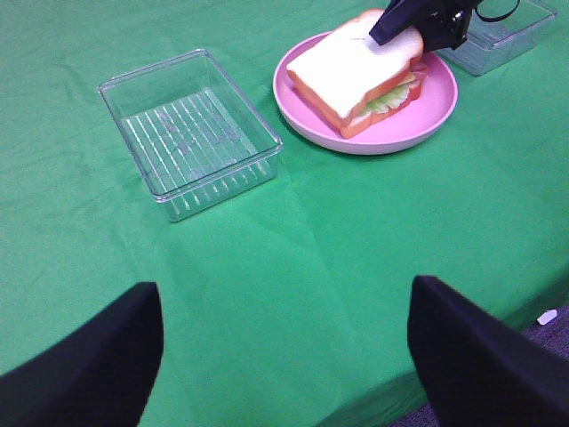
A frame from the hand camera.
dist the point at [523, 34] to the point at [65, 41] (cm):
61
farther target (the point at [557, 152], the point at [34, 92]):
point at [34, 92]
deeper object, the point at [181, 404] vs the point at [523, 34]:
point at [523, 34]
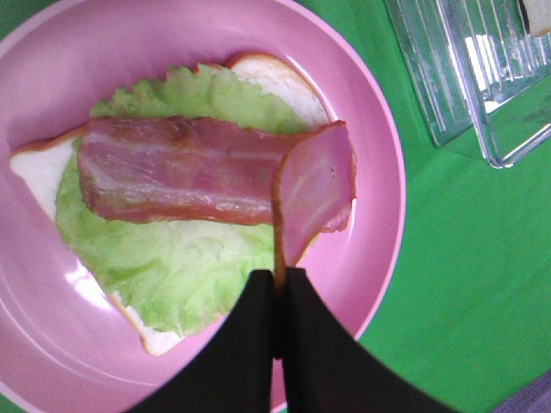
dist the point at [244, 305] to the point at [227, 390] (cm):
3
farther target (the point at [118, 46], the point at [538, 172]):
point at [538, 172]
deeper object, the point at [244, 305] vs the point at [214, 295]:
point at [214, 295]
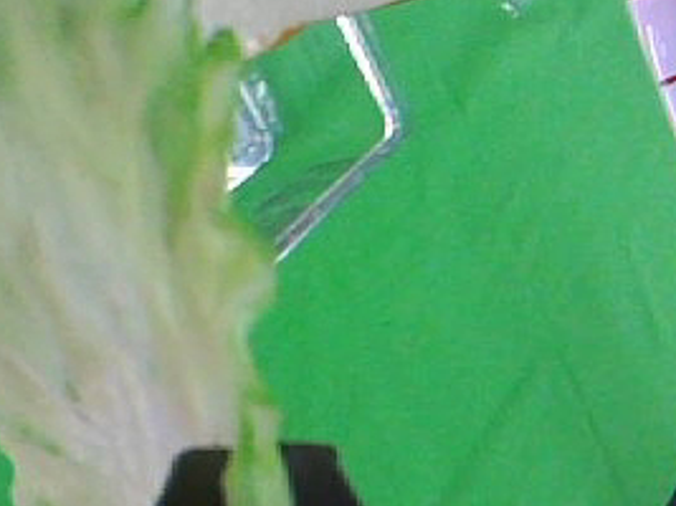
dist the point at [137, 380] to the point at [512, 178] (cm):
41
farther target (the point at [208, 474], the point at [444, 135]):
point at [444, 135]
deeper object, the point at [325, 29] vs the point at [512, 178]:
point at [512, 178]
